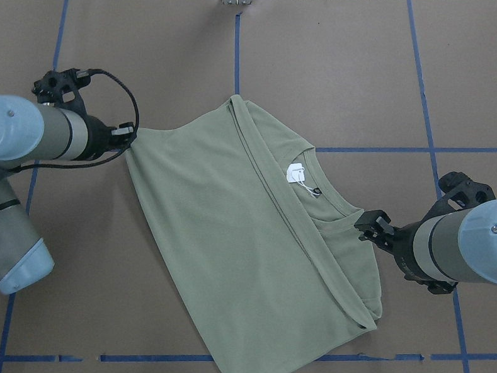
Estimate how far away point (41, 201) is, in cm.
85.5
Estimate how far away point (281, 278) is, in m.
0.80
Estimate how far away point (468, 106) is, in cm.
93.8
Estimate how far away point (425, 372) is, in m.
0.76
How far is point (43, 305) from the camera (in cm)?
78.9
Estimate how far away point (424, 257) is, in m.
0.49
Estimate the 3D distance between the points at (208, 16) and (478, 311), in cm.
83.9
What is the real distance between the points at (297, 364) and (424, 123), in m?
0.56
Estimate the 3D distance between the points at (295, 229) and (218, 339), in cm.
24.4
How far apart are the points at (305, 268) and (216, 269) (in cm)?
16.3
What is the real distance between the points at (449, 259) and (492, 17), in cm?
84.7
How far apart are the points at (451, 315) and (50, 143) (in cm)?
71.2
